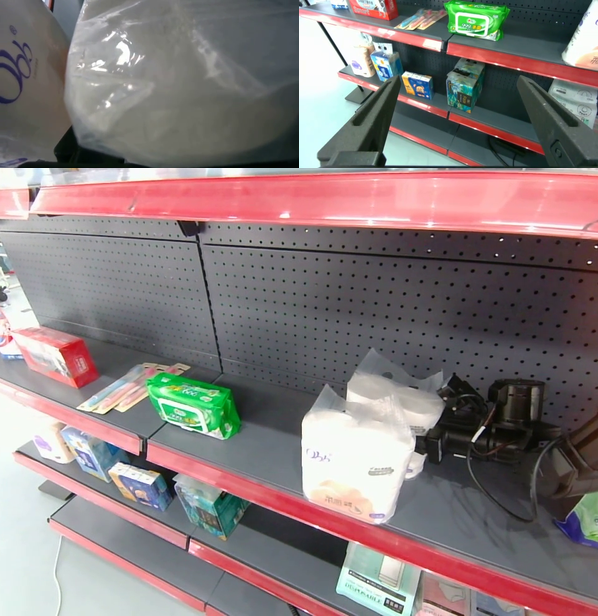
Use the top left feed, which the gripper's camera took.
Input: Can you tell if the white tissue pack seen at (28,84) is more than 0.3 metres away from the camera? Return a boolean.
Output: False
Input: So how far away from us is the spot at pixel (30,75) in this picture, in m? A rough figure will do.
Output: 0.13 metres.
Input: Give me the range from the camera to the spot at pixel (18,87). Answer in m. A rough figure will do.
Output: 0.12 metres.
Input: Estimate the true distance between the white tissue pack seen at (28,84) and the spot at pixel (15,107). Answer in m. A rough figure will do.
Output: 0.02 metres.
Input: Let me check the distance from the spot at pixel (30,75) to the spot at pixel (9,71). Answer in m. A rough figure will do.
Output: 0.02 metres.
